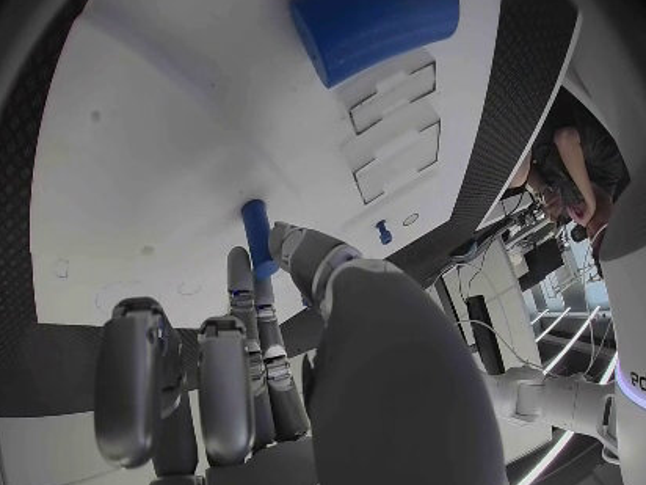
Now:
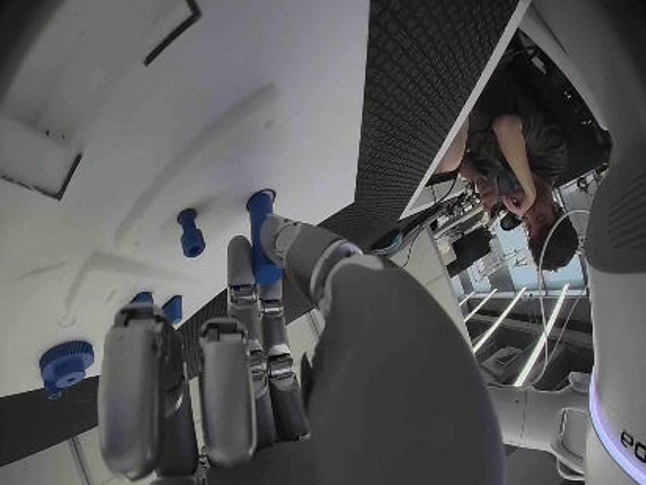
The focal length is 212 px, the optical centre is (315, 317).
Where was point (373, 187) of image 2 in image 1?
[462, 207]
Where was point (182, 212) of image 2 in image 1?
[379, 216]
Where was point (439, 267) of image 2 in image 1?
[511, 279]
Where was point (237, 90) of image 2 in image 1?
[424, 168]
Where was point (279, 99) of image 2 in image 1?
[435, 171]
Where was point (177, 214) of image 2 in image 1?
[376, 217]
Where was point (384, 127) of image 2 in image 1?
[474, 174]
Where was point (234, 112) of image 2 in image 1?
[419, 176]
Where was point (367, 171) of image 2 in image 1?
[461, 198]
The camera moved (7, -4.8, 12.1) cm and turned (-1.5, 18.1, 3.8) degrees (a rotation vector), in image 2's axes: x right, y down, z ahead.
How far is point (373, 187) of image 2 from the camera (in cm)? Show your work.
In image 1: (462, 207)
Lens distortion: too large to triangulate
Estimated depth ≈ 23.7 cm
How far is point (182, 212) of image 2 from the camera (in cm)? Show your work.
In image 1: (379, 216)
Lens distortion: too large to triangulate
Estimated depth ≈ 10.3 cm
